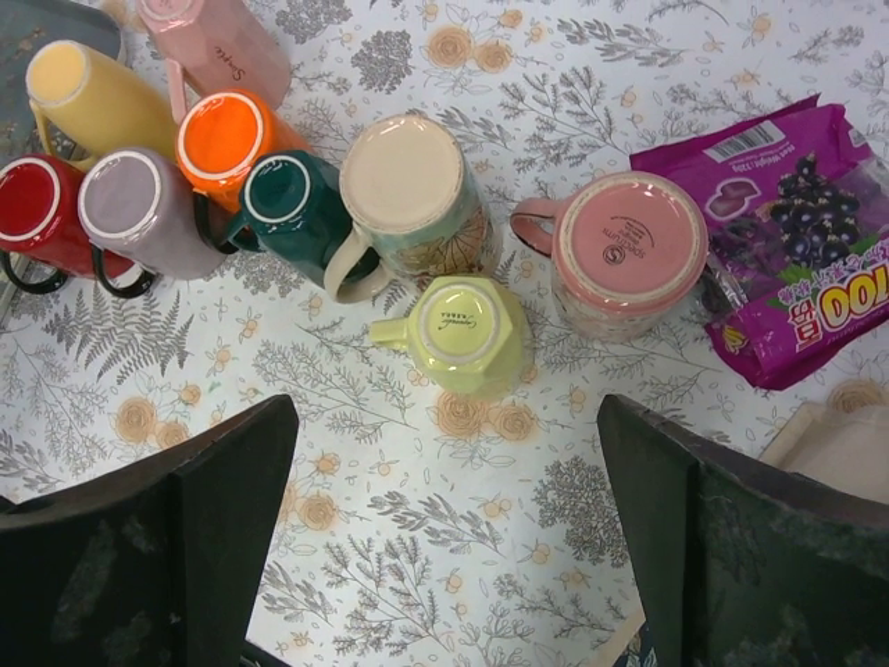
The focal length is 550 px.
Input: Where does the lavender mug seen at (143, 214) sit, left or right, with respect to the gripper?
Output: Left.
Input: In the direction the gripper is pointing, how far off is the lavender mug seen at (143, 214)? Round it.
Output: The lavender mug seen at (143, 214) is 0.25 metres ahead.
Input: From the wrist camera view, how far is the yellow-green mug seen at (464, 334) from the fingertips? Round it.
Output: About 0.17 metres from the yellow-green mug seen at (464, 334).
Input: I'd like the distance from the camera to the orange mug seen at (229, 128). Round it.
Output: The camera is 0.40 metres from the orange mug seen at (229, 128).
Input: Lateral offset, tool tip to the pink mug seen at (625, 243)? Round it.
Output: It's 0.10 metres to the right.
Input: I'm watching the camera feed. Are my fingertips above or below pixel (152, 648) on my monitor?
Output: The fingertips appear above pixel (152, 648) in the picture.
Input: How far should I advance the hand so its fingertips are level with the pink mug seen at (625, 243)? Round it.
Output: About 0.16 metres along the axis.
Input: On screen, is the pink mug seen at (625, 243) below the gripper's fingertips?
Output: No.
